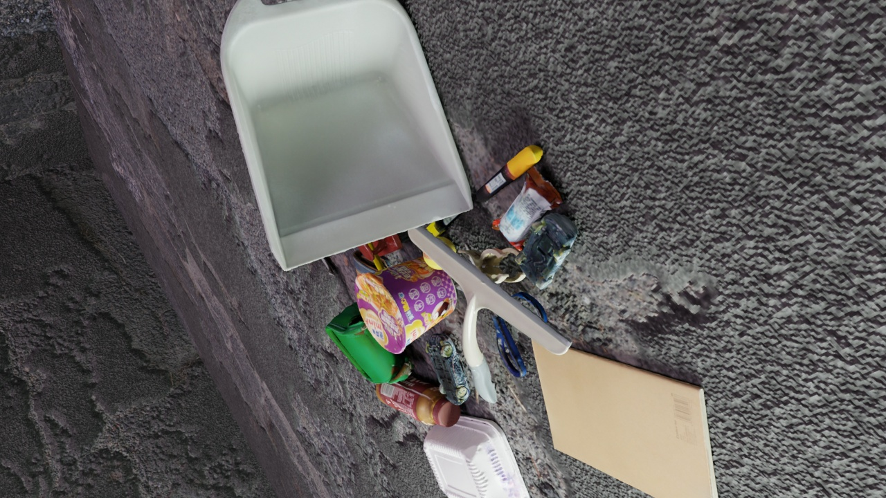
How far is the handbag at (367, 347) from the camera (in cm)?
98.1
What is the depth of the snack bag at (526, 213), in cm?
62.7
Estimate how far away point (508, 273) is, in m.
0.73
